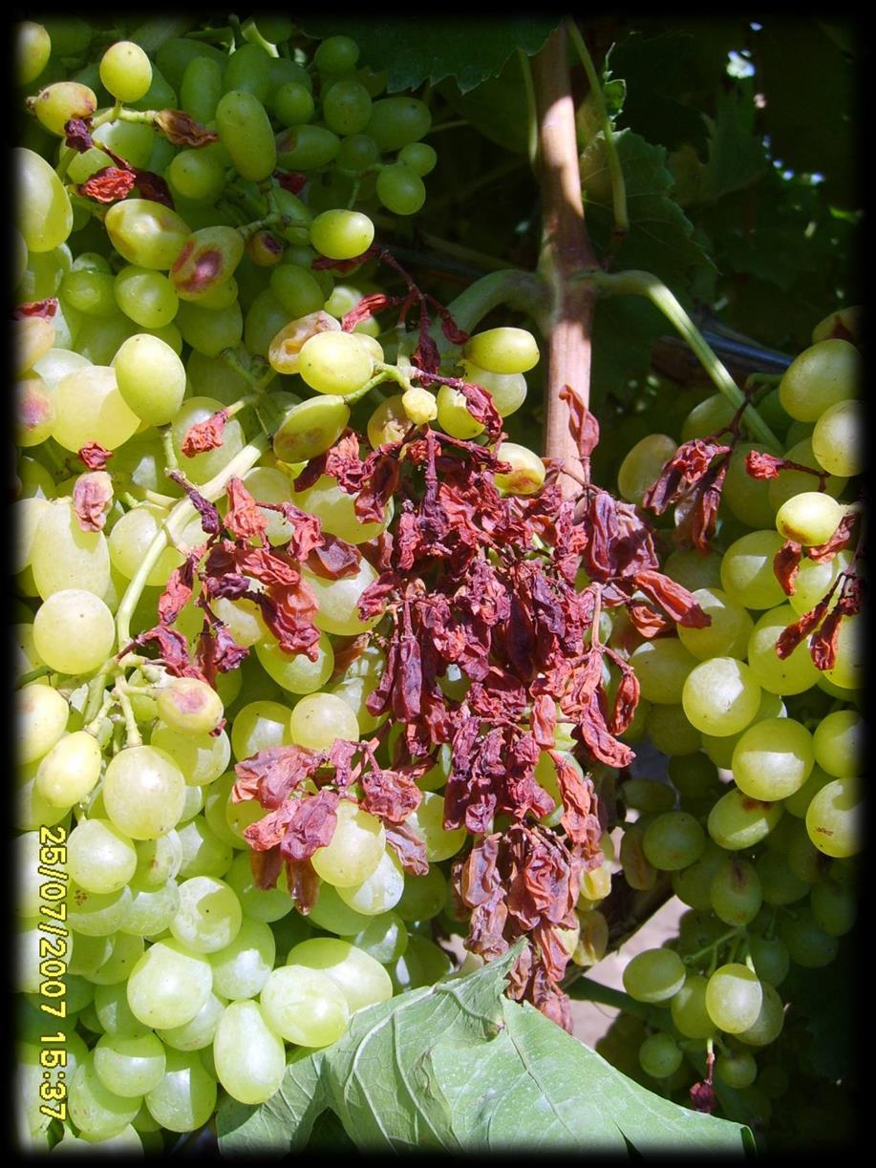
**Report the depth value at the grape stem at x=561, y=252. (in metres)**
approx. 0.460 m

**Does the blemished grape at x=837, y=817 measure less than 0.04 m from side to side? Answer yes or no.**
yes

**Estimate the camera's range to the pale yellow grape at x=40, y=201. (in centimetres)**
approx. 38.9 cm

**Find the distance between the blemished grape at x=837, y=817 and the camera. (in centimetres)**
approx. 41.6 cm

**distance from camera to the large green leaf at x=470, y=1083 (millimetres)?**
approx. 392 mm

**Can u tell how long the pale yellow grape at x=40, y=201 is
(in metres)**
approx. 0.025 m

